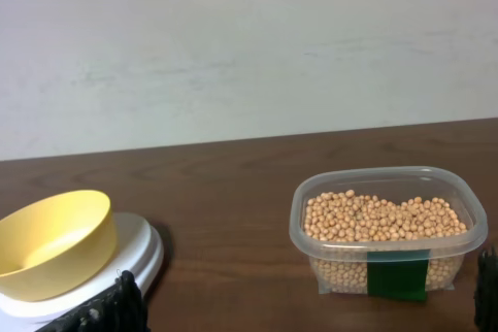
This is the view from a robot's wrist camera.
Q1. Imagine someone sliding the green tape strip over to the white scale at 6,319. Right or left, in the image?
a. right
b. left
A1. b

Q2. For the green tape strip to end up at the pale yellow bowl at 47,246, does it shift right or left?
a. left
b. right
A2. a

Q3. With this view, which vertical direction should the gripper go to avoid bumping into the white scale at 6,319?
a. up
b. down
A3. a

